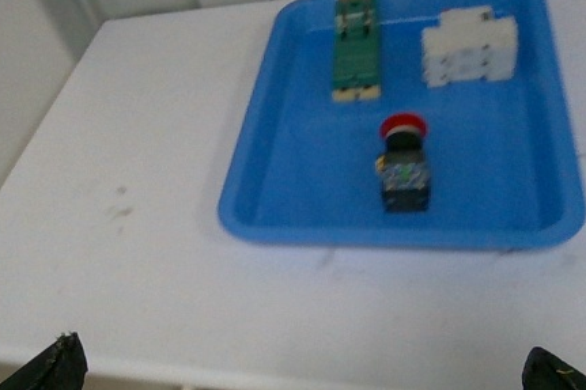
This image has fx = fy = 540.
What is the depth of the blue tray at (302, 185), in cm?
44.0
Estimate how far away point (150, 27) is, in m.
0.71
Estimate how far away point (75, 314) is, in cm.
45.6
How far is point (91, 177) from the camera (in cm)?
56.1
